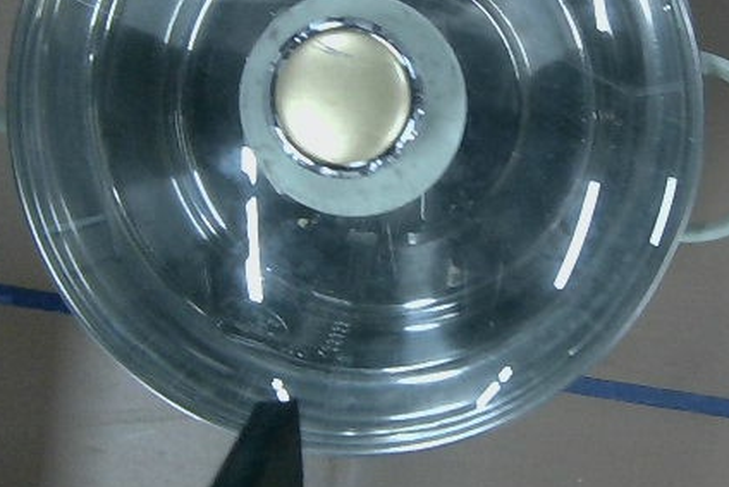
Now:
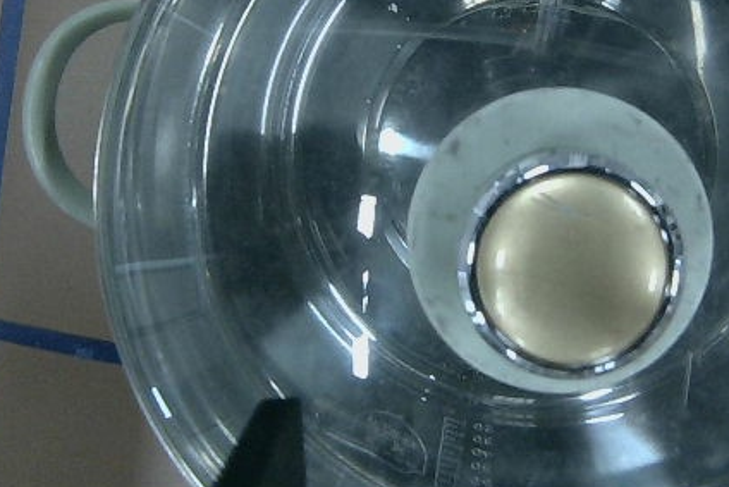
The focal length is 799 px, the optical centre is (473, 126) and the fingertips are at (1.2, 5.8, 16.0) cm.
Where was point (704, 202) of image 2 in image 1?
[457, 72]
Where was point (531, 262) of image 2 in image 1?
[313, 89]
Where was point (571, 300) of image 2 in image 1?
[341, 115]
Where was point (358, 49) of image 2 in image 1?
[239, 12]
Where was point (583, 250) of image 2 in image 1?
[353, 83]
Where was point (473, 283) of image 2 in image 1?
[273, 107]
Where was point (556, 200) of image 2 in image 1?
[332, 47]
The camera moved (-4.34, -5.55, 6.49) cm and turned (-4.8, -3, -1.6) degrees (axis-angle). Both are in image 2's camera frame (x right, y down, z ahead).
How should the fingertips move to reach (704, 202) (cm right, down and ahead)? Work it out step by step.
In image 1: (457, 72)
Lens distortion: small
With the camera's turn undone = (457, 72) rotated by (4.8, 3, 1.6) degrees = (501, 4)
Parallax in x = 501 - 704 = -203 px
Pixels from centre = 501 - 473 = 28 px
Depth = (focal length * move right - pixels from centre * move ahead) / parallax = (799 * (-4.34) - 28 * 6.49) / (-203) = (-3467.66 - 181.72) / (-203) = -3649.38 / (-203) = 18.0 cm
Right of the camera = (x - centre x) * depth / focal length = (704 - 473) * 18.0 / 799 = 5.2 cm
Down from the camera = (y - centre y) * depth / focal length = (202 - 126) * 18.0 / 799 = 1.7 cm
From the fingertips = (right, down, depth) - fingertips = (5.2, 1.7, 18.0) - (1.2, 5.8, 16.0) = (4.0, -4.1, 2.0) cm
Is that point where the fingertips would close? no
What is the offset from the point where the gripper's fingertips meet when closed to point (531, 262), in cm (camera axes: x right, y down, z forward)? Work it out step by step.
In image 1: (313, 89)
Lens distortion: small
With the camera's turn undone = (313, 89) rotated by (4.8, 3, 1.6) degrees = (357, 18)
Parallax in y = 18 - 262 = -244 px
Pixels from centre = 18 - 126 = -108 px
Depth = (focal length * move down - pixels from centre * move ahead) / parallax = (799 * (-5.55) - (-108) * 6.49) / (-244) = (-4434.45 - (-700.92)) / (-244) = -3733.53 / (-244) = 15.3 cm
Right of the camera = (x - centre x) * depth / focal length = (531 - 473) * 15.3 / 799 = 1.1 cm
Down from the camera = (y - centre y) * depth / focal length = (262 - 126) * 15.3 / 799 = 2.6 cm
From the fingertips = (right, down, depth) - fingertips = (1.1, 2.6, 15.3) - (1.2, 5.8, 16.0) = (-0.1, -3.2, -0.7) cm
Is that point where the fingertips would close? no
